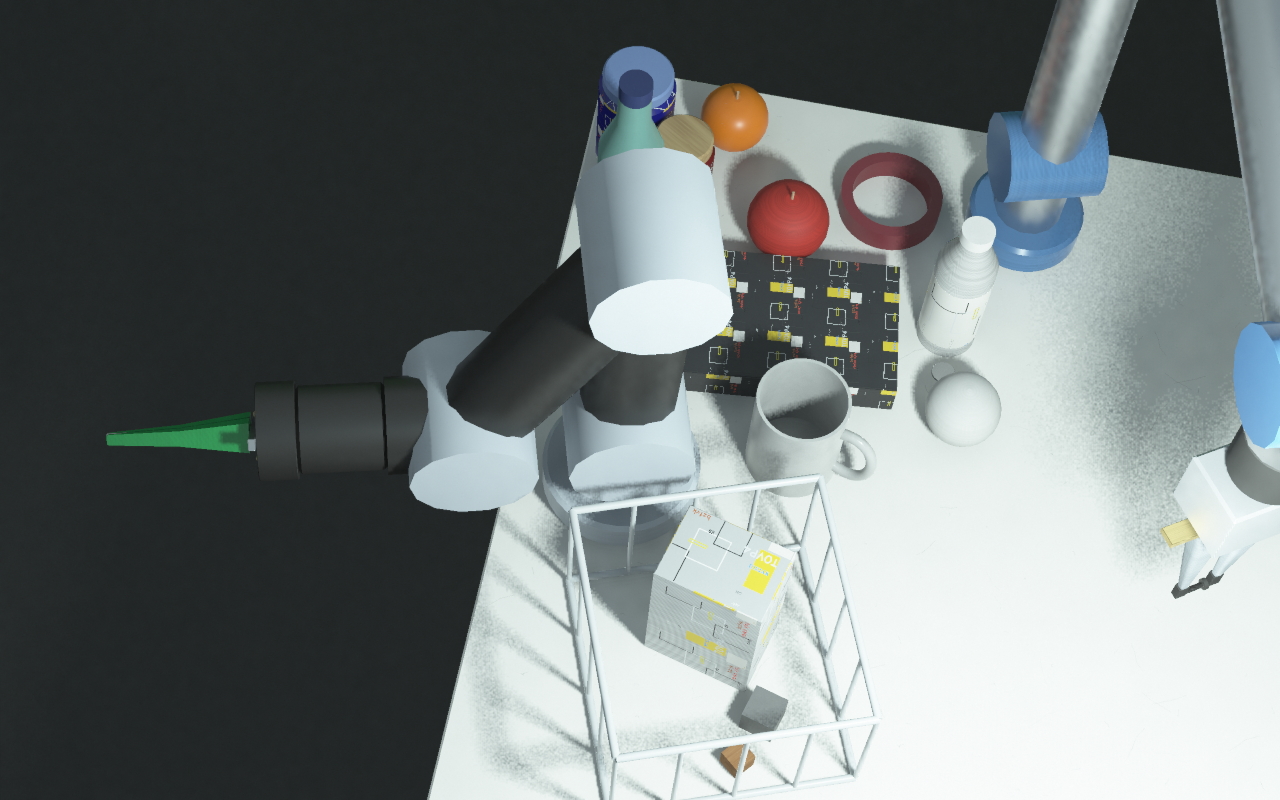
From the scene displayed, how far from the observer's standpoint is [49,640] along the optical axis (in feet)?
8.614

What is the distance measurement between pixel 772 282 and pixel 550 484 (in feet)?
0.966

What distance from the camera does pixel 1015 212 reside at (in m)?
2.004

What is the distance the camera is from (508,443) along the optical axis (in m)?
1.737

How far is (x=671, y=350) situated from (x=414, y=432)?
0.256m

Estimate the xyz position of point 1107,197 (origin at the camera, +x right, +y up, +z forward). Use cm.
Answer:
(45.7, 19.8, 209.1)

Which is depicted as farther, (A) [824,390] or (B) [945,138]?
(B) [945,138]

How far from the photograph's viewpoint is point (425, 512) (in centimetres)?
273.5

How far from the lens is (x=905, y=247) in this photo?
2.048 m

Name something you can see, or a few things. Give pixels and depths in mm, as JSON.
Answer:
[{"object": "book", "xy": [805, 325], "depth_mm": 1962}, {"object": "coin", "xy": [941, 370], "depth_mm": 1983}]

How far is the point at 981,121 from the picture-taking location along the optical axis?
308.4 centimetres

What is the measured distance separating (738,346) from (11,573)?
1163 mm

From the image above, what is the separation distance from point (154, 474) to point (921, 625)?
1.244 m

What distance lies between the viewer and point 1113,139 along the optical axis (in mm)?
3080

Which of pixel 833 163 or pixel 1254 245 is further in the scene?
pixel 833 163

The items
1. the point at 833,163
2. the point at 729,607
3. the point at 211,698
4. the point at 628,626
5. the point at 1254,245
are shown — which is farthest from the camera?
the point at 211,698

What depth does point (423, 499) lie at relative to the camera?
1784 mm

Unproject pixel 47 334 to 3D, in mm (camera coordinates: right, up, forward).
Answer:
(-787, 87, 2837)
